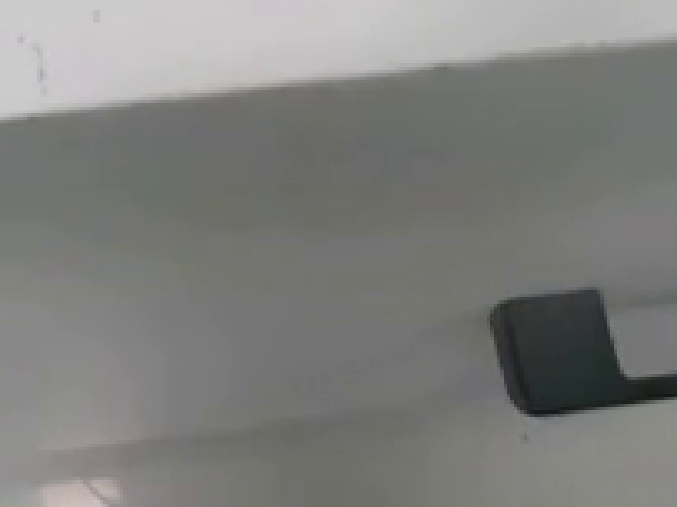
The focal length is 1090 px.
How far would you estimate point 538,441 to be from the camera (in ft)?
2.018

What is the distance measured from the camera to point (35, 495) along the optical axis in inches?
22.46

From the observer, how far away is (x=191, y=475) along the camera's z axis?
58.4cm

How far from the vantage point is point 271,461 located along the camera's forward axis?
1.940 feet

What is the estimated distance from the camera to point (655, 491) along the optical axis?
0.606 meters
